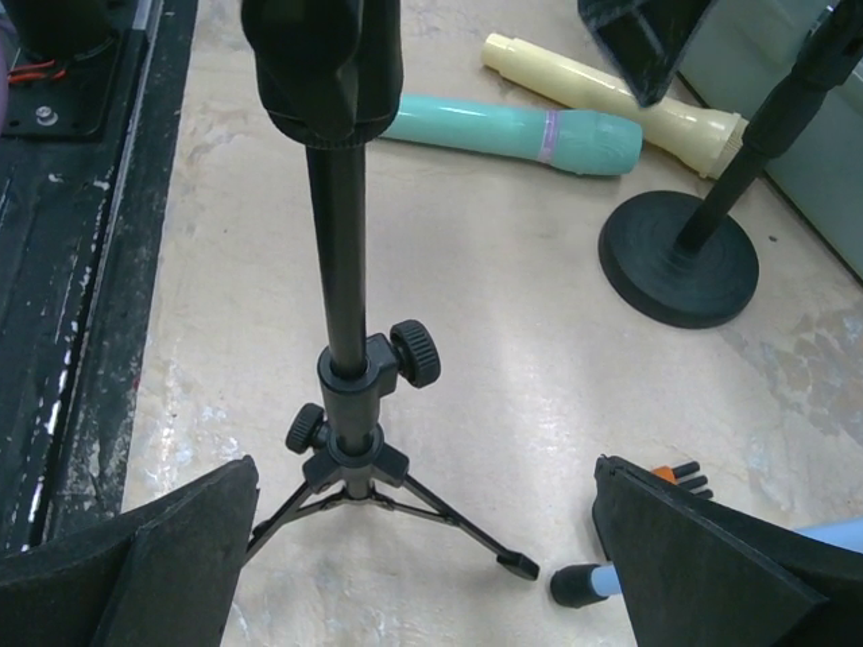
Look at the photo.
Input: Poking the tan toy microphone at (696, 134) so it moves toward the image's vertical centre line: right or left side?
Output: Right
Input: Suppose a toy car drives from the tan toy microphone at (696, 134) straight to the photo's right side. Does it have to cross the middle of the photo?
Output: No
